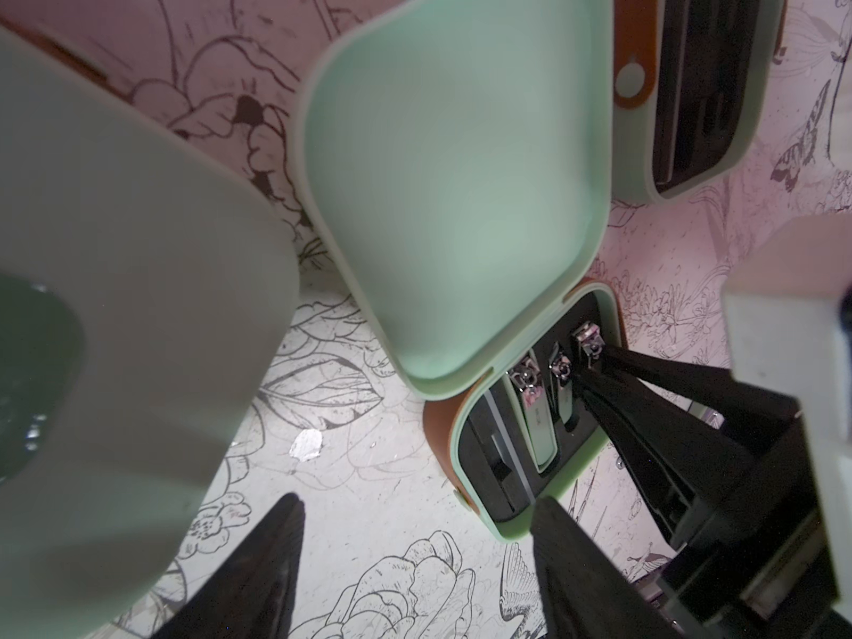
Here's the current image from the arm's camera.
(1) How far to go forward till I'm level with the lid at x=450, y=140?
[1] 5.9 centimetres
[2] 9.8 centimetres
Solution: 1
(2) what sideways move puts the gripper in line with the lid at x=450, y=140 (centimetres)?
Solution: Right by 0.9 centimetres.
